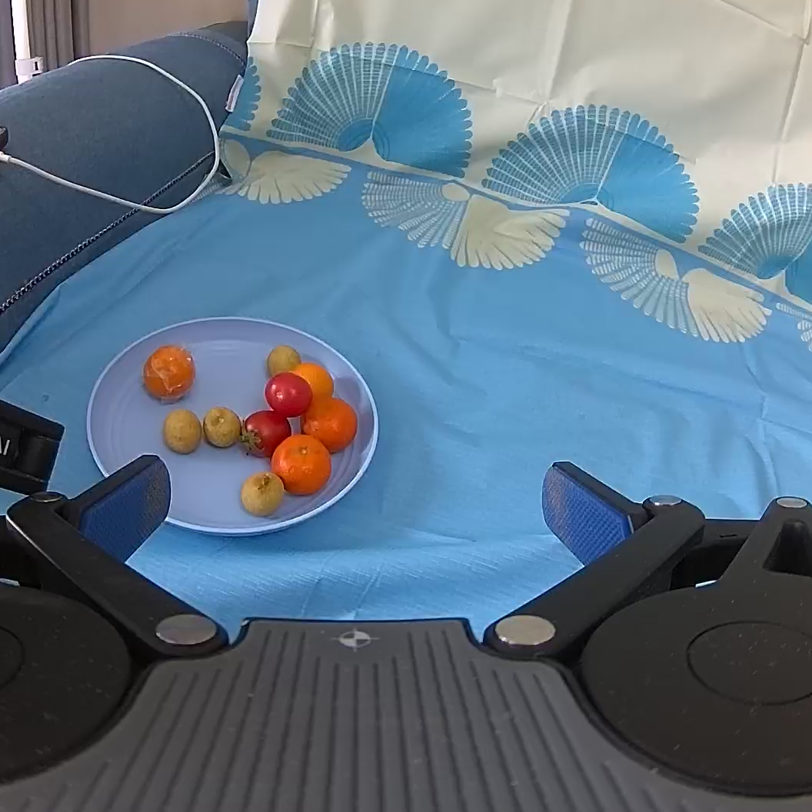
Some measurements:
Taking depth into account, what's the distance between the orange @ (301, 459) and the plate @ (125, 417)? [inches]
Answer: Close to 5 in.
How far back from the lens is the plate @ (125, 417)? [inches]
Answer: The camera is 15 in from the plate @ (125, 417).
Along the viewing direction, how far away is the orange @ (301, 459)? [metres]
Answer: Around 0.34 m.
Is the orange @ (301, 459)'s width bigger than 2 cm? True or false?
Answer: true
